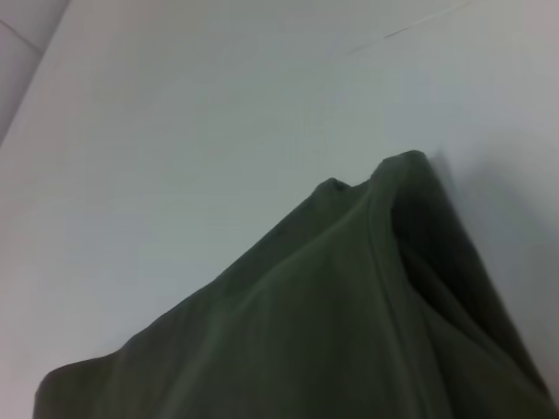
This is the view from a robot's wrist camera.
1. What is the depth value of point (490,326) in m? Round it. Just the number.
0.24
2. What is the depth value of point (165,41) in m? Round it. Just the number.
0.62
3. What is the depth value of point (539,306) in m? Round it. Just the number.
0.23
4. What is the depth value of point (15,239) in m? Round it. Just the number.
0.64
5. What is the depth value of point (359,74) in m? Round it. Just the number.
0.38
